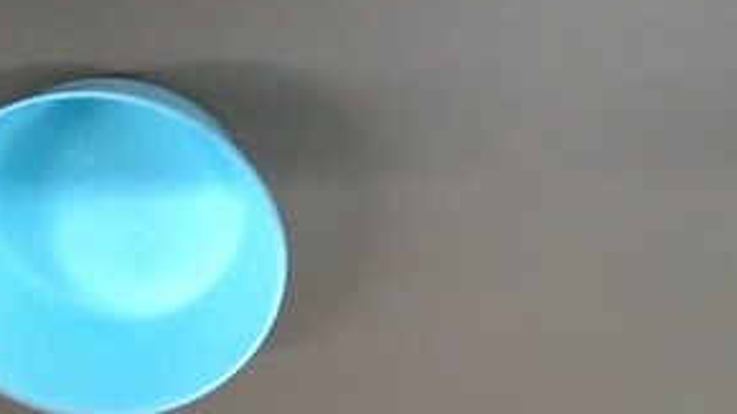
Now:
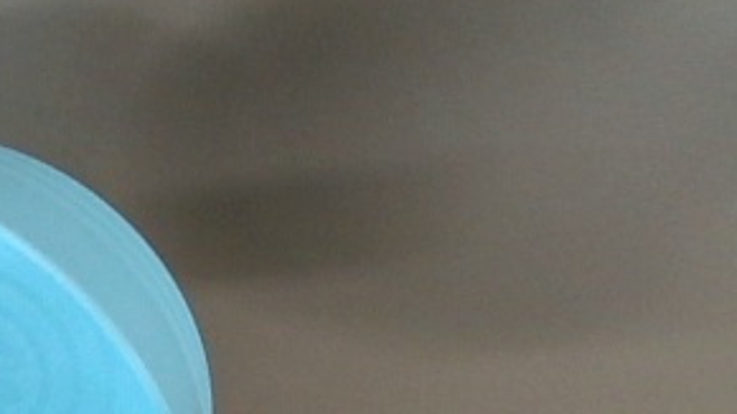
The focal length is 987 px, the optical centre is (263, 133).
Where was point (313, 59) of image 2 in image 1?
out of view
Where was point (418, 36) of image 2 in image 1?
out of view
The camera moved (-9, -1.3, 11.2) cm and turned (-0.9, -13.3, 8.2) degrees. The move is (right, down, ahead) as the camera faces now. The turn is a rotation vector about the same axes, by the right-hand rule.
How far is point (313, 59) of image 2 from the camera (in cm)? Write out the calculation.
Same point in image 1: out of view, so can't triangulate
Estimated depth ≈ 24.1 cm
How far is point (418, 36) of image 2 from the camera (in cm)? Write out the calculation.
Same point in image 1: out of view, so can't triangulate
Estimated depth ≈ 23.4 cm
